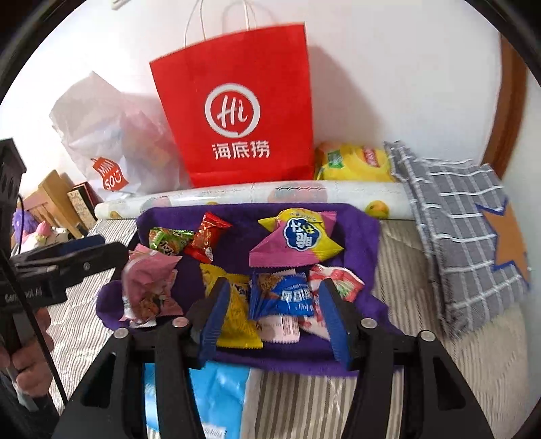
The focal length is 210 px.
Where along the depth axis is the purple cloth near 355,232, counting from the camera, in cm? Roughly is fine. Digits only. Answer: 25
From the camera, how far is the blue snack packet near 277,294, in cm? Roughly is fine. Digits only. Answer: 19
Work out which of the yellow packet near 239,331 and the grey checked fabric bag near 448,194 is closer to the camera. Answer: yellow packet
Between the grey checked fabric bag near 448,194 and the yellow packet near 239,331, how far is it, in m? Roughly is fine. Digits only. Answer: 0.35
